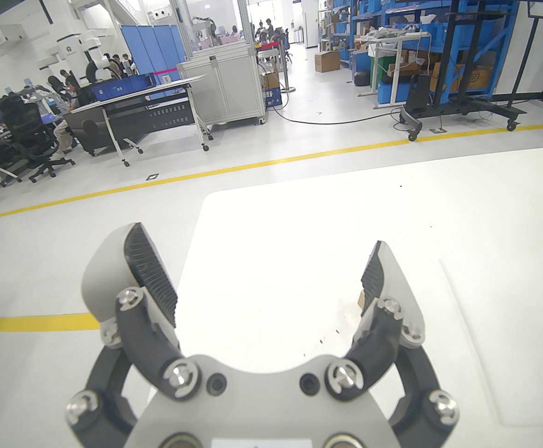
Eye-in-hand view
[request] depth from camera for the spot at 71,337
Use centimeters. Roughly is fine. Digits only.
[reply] 105
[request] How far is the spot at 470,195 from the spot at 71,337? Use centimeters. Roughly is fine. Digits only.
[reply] 167
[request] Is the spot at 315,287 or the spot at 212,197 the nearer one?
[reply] spot at 315,287
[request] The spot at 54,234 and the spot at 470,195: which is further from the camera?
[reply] spot at 54,234
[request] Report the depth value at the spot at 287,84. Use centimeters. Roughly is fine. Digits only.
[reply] 405
